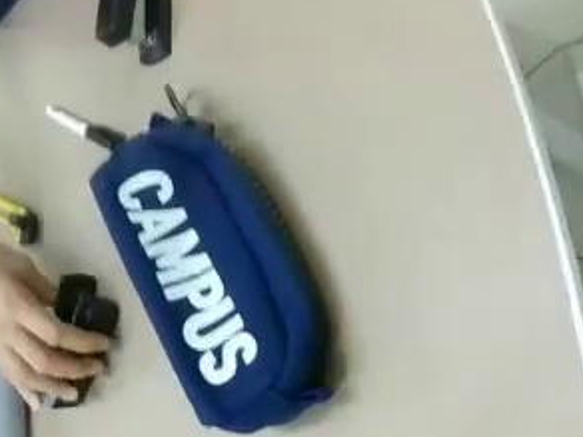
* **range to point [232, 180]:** 44.8 centimeters
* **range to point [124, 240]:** 44.7 centimeters
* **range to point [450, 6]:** 39.6 centimeters
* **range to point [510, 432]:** 35.1 centimeters
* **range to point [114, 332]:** 57.9 centimeters
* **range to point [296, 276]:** 42.0 centimeters
